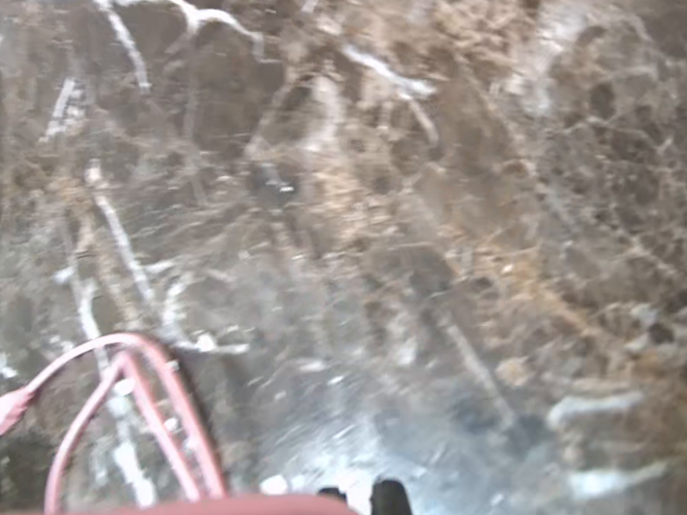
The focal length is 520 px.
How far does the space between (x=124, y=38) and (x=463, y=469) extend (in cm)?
28.8

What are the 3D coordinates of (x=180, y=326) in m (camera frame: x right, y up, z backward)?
(-0.072, -0.028, -0.238)

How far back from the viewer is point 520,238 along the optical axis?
15.5cm

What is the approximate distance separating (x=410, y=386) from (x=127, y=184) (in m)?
0.191

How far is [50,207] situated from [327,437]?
240mm

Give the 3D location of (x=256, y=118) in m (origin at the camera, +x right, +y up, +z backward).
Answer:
(-0.038, 0.059, -0.230)

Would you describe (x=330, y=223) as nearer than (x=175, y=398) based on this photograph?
Yes

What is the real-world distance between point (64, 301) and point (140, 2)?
168 mm

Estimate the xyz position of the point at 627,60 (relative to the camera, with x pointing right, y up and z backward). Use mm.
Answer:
(82, 53, -143)

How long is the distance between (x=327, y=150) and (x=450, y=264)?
6.8 centimetres

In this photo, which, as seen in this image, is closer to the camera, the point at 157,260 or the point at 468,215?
the point at 468,215

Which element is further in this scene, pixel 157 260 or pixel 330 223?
pixel 157 260

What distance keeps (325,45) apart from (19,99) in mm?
283

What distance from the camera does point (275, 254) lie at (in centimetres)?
21.1

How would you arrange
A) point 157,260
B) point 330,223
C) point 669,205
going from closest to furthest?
point 669,205, point 330,223, point 157,260

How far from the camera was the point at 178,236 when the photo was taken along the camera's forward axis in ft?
0.818

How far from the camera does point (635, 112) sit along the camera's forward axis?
140mm

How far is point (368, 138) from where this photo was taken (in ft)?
0.631

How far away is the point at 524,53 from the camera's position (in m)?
0.161

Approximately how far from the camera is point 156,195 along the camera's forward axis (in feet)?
0.869

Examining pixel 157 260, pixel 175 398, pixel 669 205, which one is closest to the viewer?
pixel 669 205

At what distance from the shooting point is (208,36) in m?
0.259

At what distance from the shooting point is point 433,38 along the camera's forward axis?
0.596 feet
